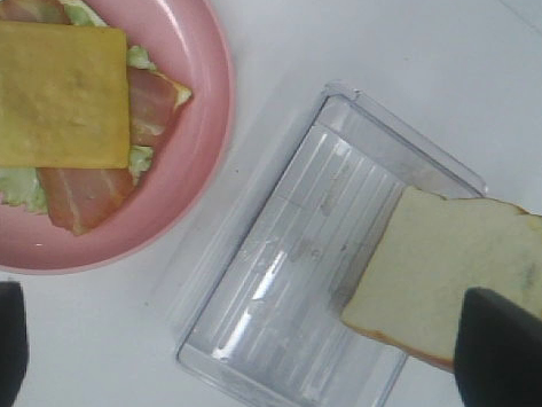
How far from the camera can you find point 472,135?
0.435 m

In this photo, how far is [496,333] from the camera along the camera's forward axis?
109 millimetres

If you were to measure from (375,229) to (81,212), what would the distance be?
0.203 meters

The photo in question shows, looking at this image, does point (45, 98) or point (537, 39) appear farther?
point (537, 39)

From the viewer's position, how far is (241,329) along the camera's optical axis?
1.253 ft

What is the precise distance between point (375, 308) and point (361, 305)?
1.3 centimetres

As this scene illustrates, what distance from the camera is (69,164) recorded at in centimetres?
31.4

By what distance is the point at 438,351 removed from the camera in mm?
324

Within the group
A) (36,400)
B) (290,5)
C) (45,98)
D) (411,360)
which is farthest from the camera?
(411,360)

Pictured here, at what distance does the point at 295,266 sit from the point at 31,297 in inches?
6.60

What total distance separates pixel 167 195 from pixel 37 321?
10.7 centimetres

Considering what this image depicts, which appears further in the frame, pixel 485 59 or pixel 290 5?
pixel 485 59

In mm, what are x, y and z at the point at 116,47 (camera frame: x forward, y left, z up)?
(320, 88, 89)

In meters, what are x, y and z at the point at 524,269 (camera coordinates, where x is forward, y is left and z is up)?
(0.311, -0.132, -0.035)

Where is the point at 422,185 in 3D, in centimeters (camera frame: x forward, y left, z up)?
(40.6, -10.6, 1.3)

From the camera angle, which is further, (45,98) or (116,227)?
(116,227)

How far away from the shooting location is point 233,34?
373mm

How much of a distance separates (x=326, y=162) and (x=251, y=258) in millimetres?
84

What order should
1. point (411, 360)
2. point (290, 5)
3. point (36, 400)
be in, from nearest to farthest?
point (36, 400) < point (290, 5) < point (411, 360)

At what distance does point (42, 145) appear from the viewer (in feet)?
1.014

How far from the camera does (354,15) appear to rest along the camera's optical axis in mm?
400

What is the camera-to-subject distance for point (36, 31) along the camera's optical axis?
12.01 inches

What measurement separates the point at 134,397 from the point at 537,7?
0.408 metres
